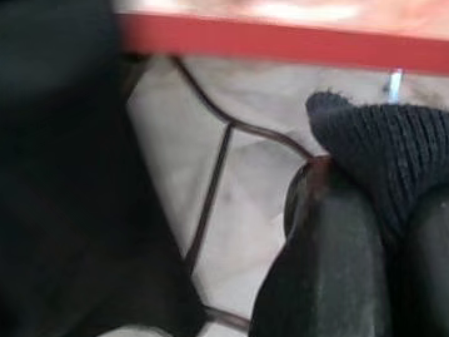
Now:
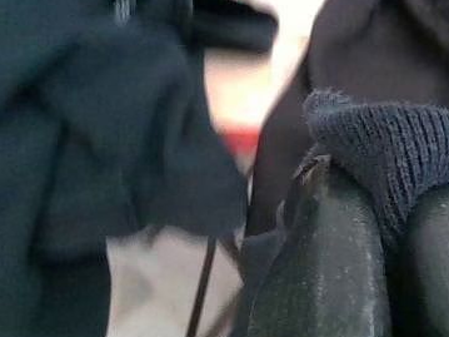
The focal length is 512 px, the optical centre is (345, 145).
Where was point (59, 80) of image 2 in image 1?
out of view
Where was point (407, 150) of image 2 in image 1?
moved
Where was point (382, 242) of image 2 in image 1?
on the gripper
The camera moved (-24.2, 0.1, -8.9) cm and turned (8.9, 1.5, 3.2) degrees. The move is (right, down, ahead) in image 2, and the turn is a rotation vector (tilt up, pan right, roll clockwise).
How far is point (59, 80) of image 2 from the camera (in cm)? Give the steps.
Same point in image 1: out of view, so can't triangulate
Depth ≈ 24.1 cm
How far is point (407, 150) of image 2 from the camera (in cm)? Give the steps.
Same point in image 1: it moved, so can't triangulate
Depth ≈ 7.0 cm
